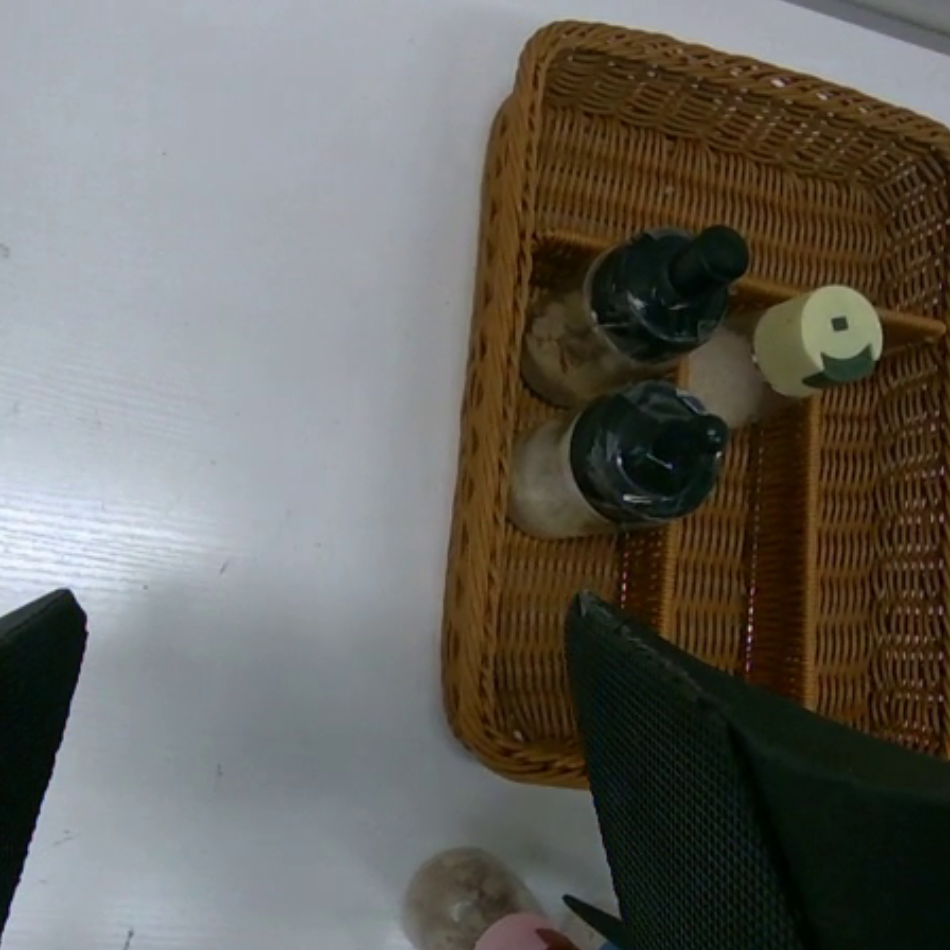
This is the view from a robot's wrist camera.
the yellow-green-capped bottle near 819,338 offset from gripper (L/R)	right by 8.8 inches
end effector approach distance the yellow-green-capped bottle near 819,338	9.0 inches
